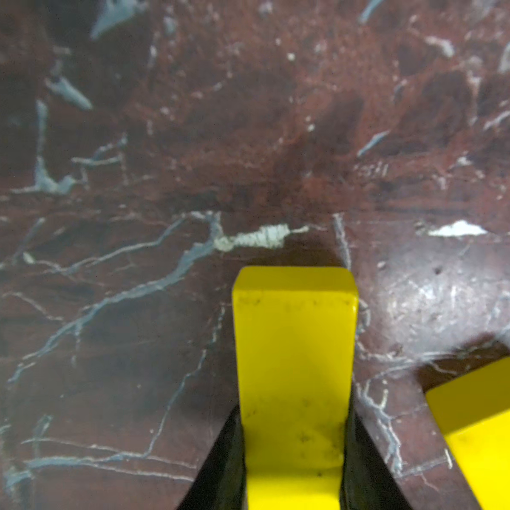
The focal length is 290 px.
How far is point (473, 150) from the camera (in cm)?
6.9
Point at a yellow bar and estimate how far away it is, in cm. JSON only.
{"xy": [294, 305], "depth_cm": 6.8}
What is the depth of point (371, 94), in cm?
6.6
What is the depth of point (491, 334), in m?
0.085
